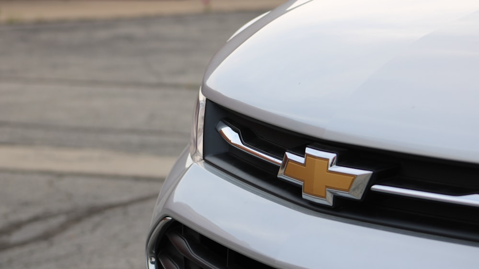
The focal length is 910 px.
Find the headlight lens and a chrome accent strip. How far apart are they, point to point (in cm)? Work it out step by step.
Headlight lens: at (197, 129), depth ≈ 147.1 cm
Chrome accent strip: at (241, 145), depth ≈ 135.9 cm
Gap in the image plane ≈ 7.4 cm
Depth gap = 147.1 - 135.9 = 11.2 cm
Distance = √(gap in the image plane² + depth gap²) = √(7.4² + 11.2²) = 13.4 cm
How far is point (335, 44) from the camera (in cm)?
134.3
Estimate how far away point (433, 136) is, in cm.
114.0
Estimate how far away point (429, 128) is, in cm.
114.7
